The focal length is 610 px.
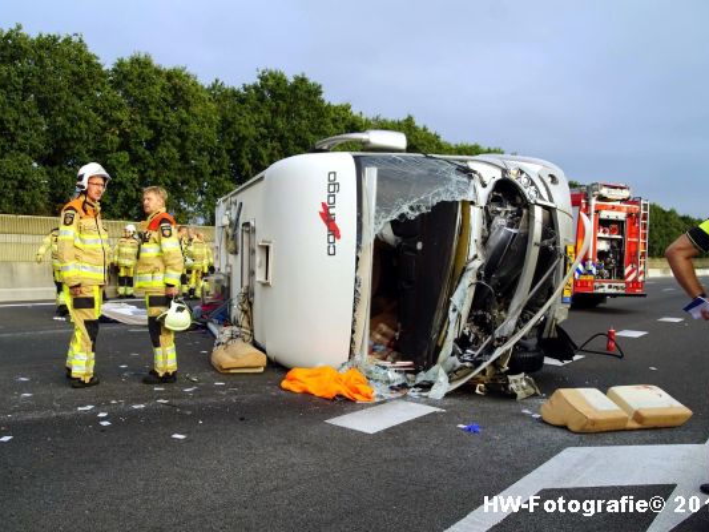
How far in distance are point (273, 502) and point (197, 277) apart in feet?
38.6

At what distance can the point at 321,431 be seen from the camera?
14.7 feet

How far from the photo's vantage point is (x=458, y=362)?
5690mm

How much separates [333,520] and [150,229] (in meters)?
3.65

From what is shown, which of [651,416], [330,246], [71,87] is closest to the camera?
[651,416]

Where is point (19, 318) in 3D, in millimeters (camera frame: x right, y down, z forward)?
(-5707, 894, 10350)

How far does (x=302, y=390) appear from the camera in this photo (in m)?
5.55

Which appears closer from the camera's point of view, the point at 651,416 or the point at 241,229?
the point at 651,416

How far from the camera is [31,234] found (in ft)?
48.1

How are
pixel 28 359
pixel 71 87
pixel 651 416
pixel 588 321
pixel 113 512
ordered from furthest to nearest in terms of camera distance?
pixel 71 87, pixel 588 321, pixel 28 359, pixel 651 416, pixel 113 512

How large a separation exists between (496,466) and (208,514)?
1846 mm

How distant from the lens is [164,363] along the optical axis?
5.81 metres

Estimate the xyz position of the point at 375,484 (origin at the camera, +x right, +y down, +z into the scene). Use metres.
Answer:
(0.12, 1.25, 3.51)

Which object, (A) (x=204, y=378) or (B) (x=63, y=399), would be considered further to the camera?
(A) (x=204, y=378)

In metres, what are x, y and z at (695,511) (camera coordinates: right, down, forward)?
(1.84, 1.32, 3.33)

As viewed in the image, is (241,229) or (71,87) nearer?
(241,229)

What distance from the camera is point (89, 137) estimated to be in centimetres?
1719

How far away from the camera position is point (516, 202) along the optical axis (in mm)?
6113

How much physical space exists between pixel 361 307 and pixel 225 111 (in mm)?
18740

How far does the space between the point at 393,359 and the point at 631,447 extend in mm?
2315

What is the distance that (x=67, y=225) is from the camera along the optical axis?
5.42m

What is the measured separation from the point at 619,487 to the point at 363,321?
2758 millimetres

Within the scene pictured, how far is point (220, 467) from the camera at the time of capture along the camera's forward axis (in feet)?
12.1
